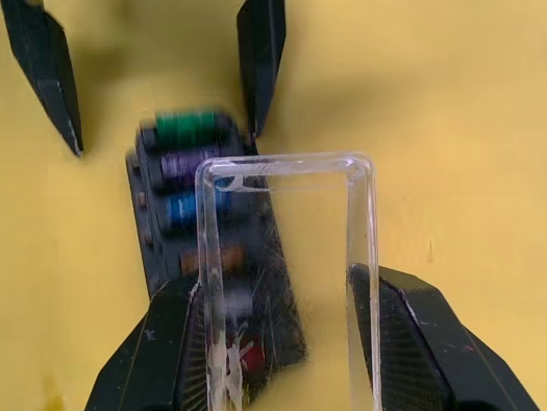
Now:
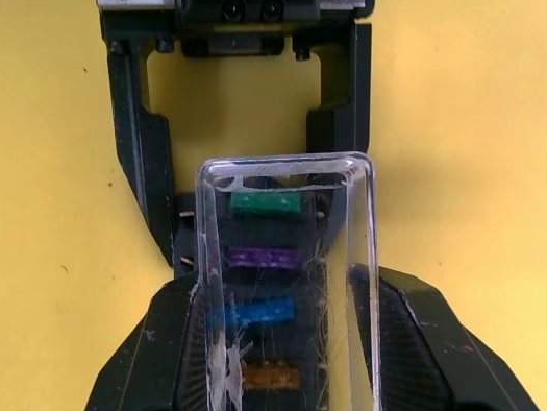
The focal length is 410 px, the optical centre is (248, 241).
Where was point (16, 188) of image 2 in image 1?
[6, 197]
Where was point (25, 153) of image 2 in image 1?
[9, 168]
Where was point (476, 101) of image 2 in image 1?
[381, 31]
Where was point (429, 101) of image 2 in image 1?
[340, 41]
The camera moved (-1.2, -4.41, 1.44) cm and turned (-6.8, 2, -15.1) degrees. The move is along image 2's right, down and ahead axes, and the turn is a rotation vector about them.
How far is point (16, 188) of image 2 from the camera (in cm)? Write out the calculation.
Same point in image 1: (6, 197)
Lens distortion: small
Without the rotation = (6, 197) rotated by (6.8, -2, 15.1) degrees = (6, 79)
Disparity in y = 79 − 188 = -109 px
Pixels from centre = 79 − 241 = -162 px
Depth = (focal length × move down − pixels from centre × move ahead) / disparity = (410 × (-4.41) − (-162) × 1.44) / (-109) = (-1808.1 − (-233.28)) / (-109) = -1574.82 / (-109) = 14.4 cm
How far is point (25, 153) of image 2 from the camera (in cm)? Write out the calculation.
Same point in image 1: (9, 168)
Lens distortion: small
Without the rotation = (9, 168) rotated by (6.8, -2, 15.1) degrees = (16, 49)
Disparity in y = 49 − 153 = -104 px
Pixels from centre = 49 − 241 = -192 px
Depth = (focal length × move down − pixels from centre × move ahead) / disparity = (410 × (-4.41) − (-192) × 1.44) / (-104) = (-1808.1 − (-276.48)) / (-104) = -1531.62 / (-104) = 14.7 cm
